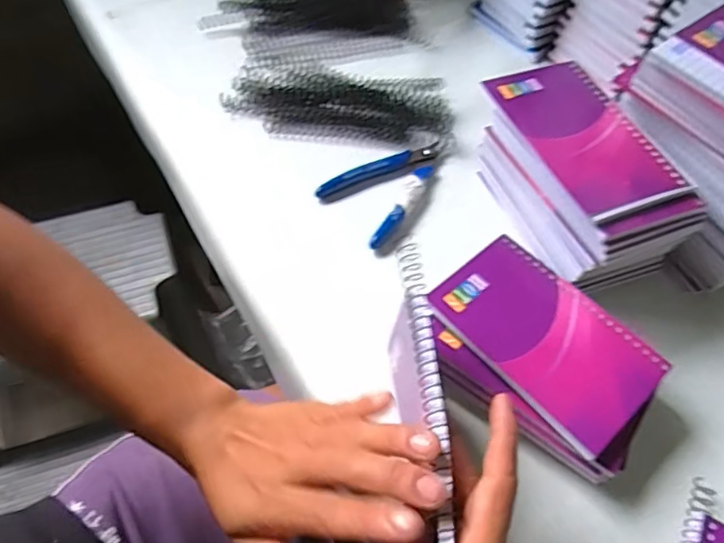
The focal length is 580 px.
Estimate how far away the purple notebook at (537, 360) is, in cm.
35.2
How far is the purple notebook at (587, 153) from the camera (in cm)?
38.1
